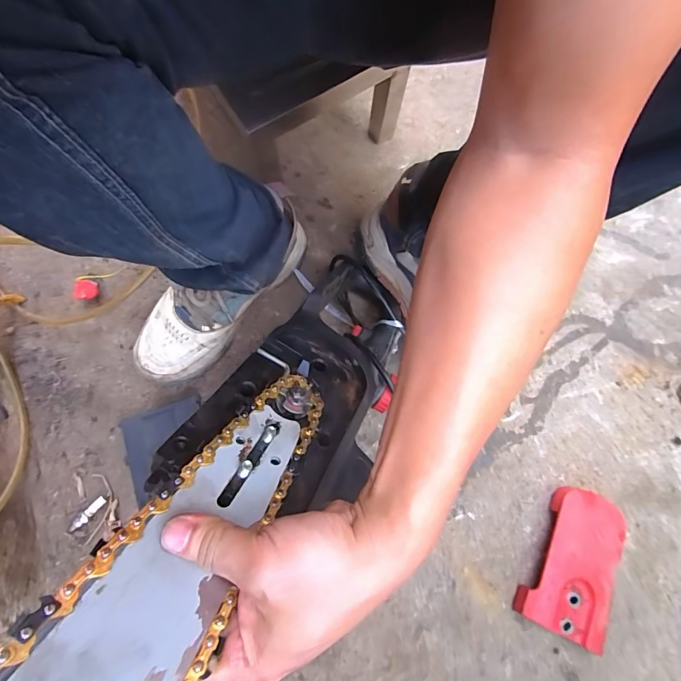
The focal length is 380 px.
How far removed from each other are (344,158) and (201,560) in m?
0.570

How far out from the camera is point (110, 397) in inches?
20.44

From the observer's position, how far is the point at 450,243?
8.32 inches

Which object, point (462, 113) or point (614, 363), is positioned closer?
point (614, 363)

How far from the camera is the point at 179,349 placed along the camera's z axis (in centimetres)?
47.4

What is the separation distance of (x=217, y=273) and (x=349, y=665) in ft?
1.584

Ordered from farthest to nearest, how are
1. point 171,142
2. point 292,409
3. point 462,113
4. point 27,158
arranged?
point 462,113, point 292,409, point 171,142, point 27,158

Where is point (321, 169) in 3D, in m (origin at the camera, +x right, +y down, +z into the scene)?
(-0.030, -0.264, 0.592)

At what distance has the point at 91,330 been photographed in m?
0.535

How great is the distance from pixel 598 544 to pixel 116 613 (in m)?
0.524

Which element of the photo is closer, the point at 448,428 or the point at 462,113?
the point at 448,428

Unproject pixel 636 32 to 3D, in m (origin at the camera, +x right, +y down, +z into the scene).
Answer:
(0.108, -0.112, 0.140)

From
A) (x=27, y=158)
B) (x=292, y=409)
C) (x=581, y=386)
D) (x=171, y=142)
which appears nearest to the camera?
(x=27, y=158)

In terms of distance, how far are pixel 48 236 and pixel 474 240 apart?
0.228m

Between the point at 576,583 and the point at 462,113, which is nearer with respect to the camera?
the point at 576,583

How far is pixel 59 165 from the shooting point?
172mm

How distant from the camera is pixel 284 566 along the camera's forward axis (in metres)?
0.180

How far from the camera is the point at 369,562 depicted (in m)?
0.183

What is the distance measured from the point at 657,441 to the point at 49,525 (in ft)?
2.640

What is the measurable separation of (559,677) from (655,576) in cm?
18.0

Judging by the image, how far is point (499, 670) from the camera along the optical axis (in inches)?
18.02

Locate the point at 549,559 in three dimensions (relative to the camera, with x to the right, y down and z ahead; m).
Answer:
(0.254, 0.266, 0.467)

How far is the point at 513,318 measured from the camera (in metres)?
0.193
